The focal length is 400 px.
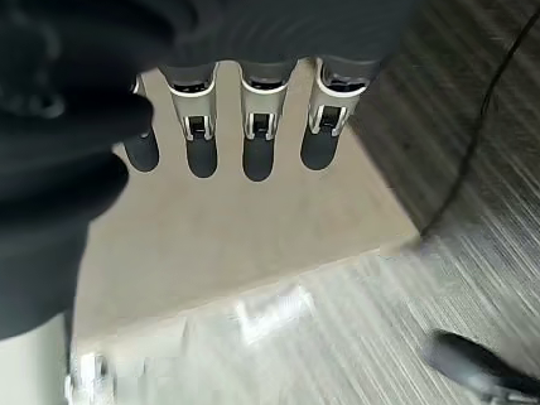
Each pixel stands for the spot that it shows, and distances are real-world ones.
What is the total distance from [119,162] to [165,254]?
1.003 feet

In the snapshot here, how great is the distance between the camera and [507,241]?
2.158ft

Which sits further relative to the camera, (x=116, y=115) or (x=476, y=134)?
(x=476, y=134)

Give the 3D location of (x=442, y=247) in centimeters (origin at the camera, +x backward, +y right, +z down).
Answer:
(-72.2, 29.0, 7.9)

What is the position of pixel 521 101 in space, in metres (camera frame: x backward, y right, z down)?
(-0.630, 0.358, -0.144)

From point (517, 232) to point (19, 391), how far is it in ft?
2.35

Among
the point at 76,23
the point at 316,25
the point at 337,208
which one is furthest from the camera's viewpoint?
the point at 337,208

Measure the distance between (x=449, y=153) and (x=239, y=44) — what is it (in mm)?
686

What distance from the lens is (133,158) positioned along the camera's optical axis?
0.15m

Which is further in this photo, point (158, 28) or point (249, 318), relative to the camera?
point (249, 318)

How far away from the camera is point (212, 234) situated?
40.2 cm

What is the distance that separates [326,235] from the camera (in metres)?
0.51

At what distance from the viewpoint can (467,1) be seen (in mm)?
659

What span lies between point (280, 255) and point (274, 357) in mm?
677

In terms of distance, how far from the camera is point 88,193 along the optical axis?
0.197 ft

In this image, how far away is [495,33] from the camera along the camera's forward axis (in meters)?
0.64

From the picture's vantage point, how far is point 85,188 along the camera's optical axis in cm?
5.9

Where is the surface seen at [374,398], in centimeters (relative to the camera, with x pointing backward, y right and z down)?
(-84.9, 21.3, 40.7)

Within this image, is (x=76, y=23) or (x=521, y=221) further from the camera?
(x=521, y=221)

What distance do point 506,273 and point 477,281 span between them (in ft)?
0.15

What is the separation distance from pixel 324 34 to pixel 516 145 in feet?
2.14

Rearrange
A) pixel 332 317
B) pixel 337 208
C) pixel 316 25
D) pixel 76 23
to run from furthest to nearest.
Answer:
pixel 332 317 → pixel 337 208 → pixel 316 25 → pixel 76 23

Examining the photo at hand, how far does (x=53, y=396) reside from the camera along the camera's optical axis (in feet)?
0.21
